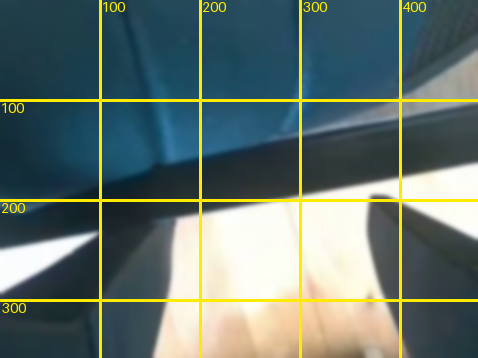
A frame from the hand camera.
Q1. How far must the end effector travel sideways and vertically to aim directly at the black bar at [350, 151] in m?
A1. 0.013 m to the right and 0.022 m up.

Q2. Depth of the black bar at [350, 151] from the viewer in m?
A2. Estimated at 0.092 m.

